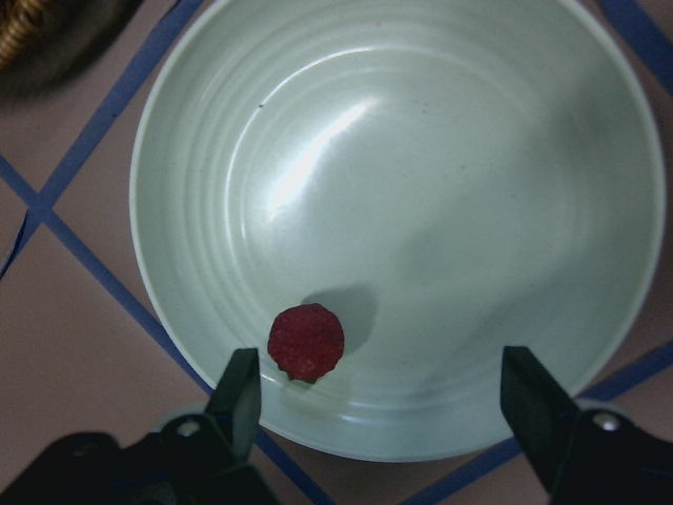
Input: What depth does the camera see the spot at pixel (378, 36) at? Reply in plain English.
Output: 0.178 m or so.
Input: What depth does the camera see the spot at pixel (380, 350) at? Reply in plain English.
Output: 0.214 m or so.
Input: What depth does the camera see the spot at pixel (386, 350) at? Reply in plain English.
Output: 0.213 m or so.
